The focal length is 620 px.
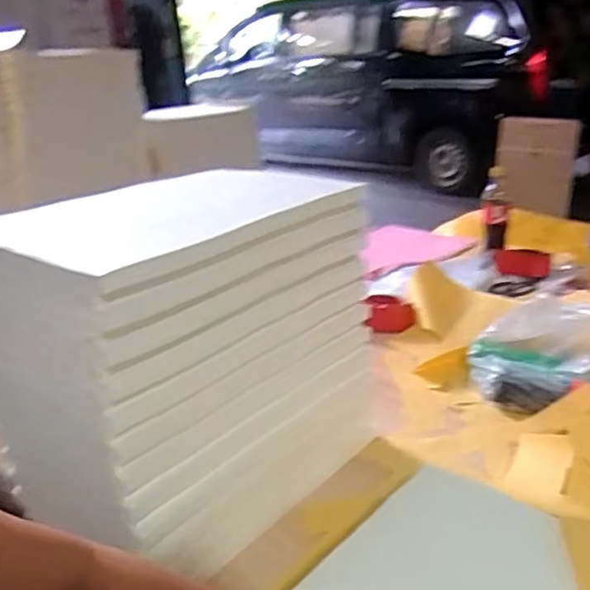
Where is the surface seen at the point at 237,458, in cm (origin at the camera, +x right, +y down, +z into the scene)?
(-6.1, 18.4, 71.1)

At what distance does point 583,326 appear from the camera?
0.876 metres

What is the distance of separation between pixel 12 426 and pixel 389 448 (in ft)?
1.561

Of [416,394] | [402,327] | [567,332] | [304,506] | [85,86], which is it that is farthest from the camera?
[85,86]

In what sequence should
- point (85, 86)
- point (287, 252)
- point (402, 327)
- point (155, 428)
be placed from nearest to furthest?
point (155, 428) → point (287, 252) → point (402, 327) → point (85, 86)

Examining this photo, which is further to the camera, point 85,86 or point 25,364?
point 85,86

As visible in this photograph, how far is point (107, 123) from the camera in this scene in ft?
6.409

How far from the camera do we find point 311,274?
743mm

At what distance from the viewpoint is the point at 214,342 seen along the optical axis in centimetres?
65.2

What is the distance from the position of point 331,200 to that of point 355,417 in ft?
1.030

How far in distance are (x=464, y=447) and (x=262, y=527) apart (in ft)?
1.005

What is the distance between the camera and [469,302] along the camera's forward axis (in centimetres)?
121.8

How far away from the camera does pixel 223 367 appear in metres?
0.670

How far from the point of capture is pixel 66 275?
54.5cm

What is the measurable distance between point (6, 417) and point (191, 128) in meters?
1.419

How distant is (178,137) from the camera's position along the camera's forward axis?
6.539ft

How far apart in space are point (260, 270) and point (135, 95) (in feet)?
4.893

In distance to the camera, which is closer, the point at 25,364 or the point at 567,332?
the point at 25,364

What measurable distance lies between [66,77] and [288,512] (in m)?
1.557

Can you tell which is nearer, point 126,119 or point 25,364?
point 25,364

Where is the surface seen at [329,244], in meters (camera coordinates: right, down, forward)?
(0.044, -0.060, 0.752)

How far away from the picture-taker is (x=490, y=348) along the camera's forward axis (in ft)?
3.230

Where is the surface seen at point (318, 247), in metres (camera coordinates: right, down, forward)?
(0.031, -0.055, 0.738)
